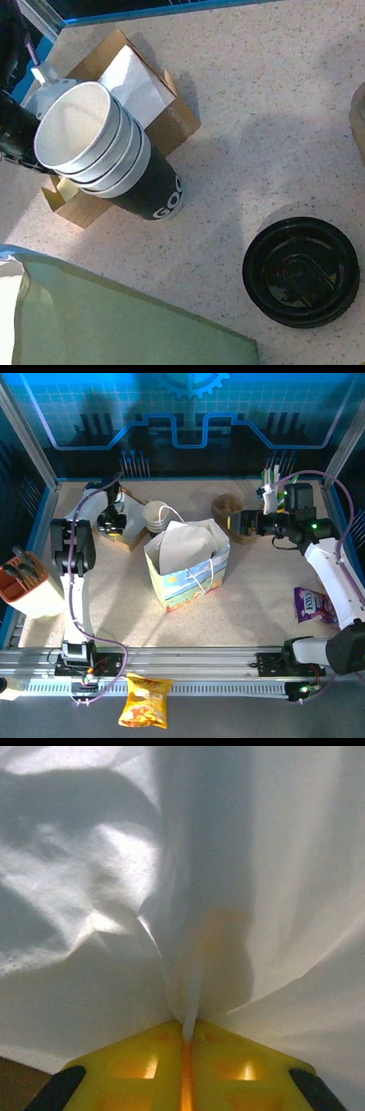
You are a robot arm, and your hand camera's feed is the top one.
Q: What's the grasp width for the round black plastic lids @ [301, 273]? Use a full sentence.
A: The breadth of the round black plastic lids @ [301, 273] is about 9.1 cm.
